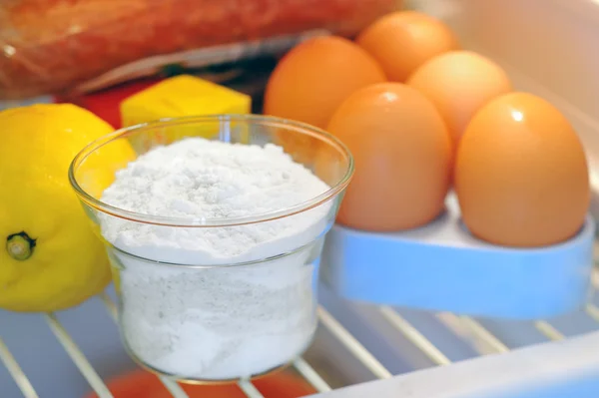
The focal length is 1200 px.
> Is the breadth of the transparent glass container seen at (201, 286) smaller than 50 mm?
no
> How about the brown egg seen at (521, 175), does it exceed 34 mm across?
yes
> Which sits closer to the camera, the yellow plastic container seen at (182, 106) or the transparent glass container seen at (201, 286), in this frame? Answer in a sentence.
That's the transparent glass container.
